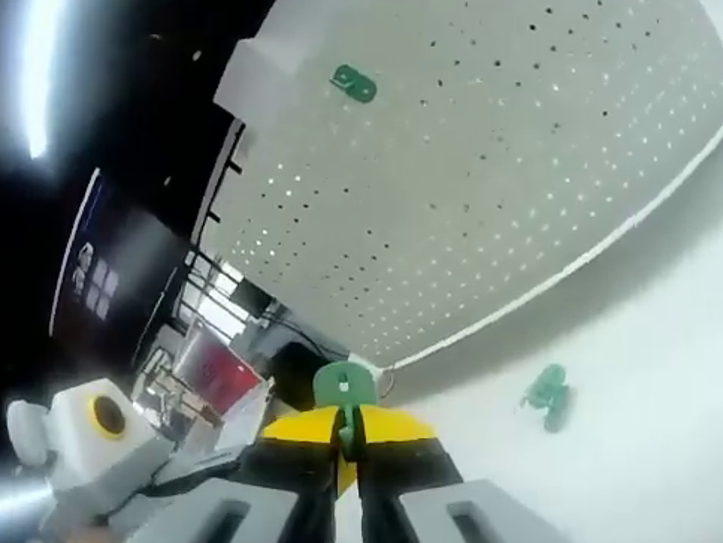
checking depth order, the white perforated mounting plate at pixel (519, 145) or the point at (335, 145) nearer the camera? Answer: the white perforated mounting plate at pixel (519, 145)
checking depth order, the point at (380, 184) or the point at (123, 80) nearer the camera? Answer: the point at (380, 184)
checking depth order, the point at (269, 178) or the point at (311, 358) nearer the camera? Answer: the point at (269, 178)
